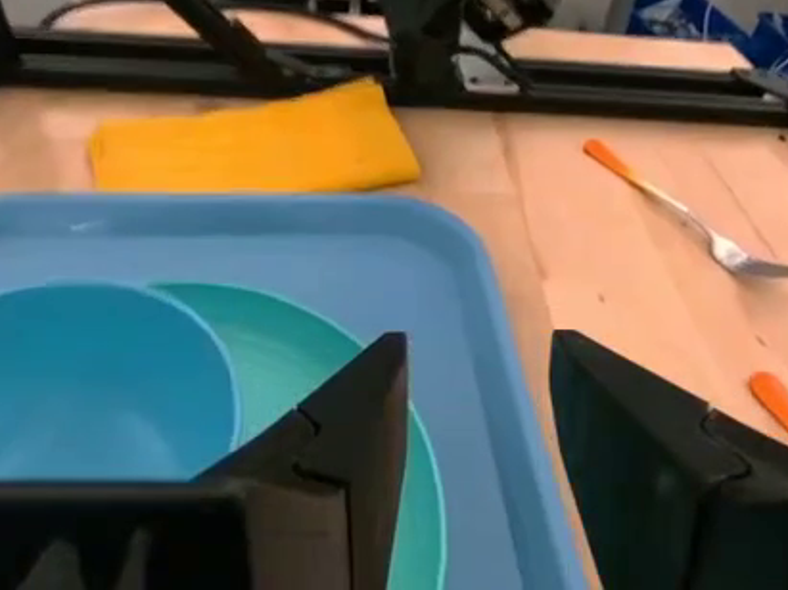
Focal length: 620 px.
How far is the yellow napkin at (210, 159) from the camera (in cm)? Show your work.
Real size ~ 22.7 cm
Edge pixels: (95, 178), (400, 128)
Size in the image = sqrt((400 - 95)**2 + (178 - 128)**2) = 309 px
Depth = focal length * real size / size in the image = 620 * 22.7 / 309 = 45.5 cm
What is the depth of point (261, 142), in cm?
48.0
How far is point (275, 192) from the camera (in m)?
0.443
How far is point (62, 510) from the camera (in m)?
0.035
